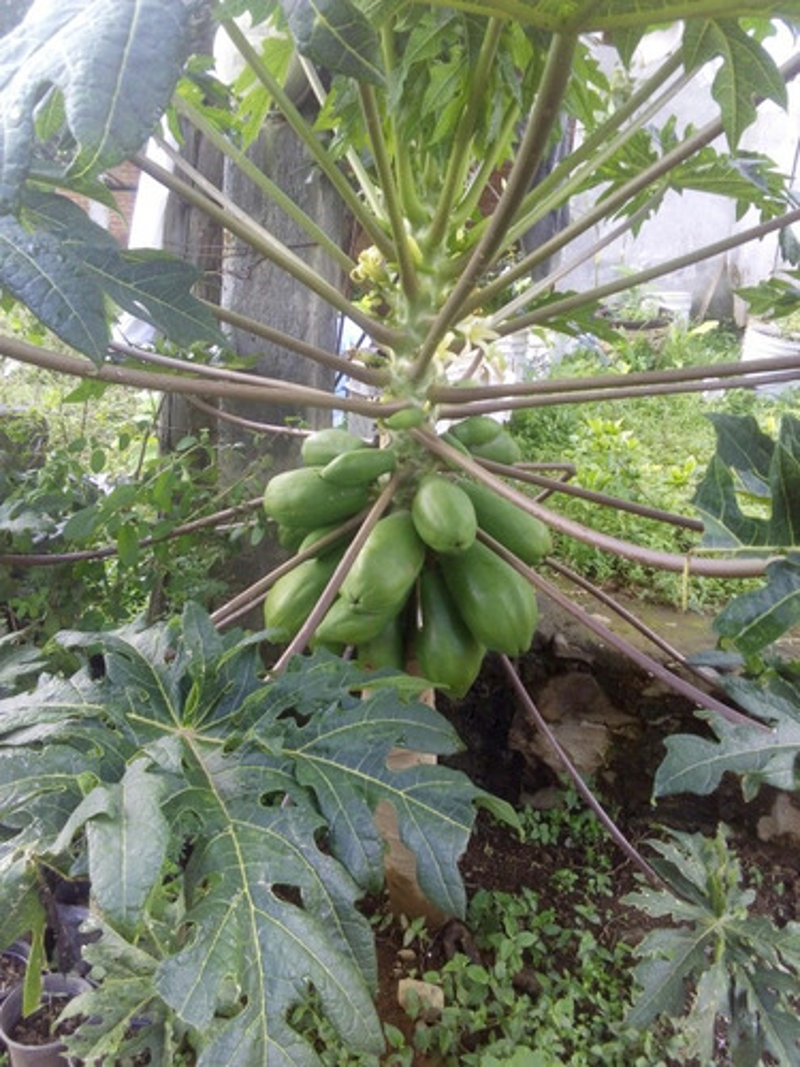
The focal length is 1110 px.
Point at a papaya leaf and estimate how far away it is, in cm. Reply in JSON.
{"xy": [114, 276], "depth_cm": 117.8}
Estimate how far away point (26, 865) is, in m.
1.058
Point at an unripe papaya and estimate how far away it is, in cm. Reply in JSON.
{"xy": [444, 639], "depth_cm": 145.1}
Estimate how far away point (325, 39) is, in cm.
96.7
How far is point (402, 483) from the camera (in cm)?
153.2
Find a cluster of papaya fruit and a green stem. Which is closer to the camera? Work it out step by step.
Cluster of papaya fruit: pixel (408, 558), depth ≈ 139.8 cm
Green stem: pixel (585, 532), depth ≈ 121.4 cm
Comparison: 121.4 < 139.8
Answer: green stem
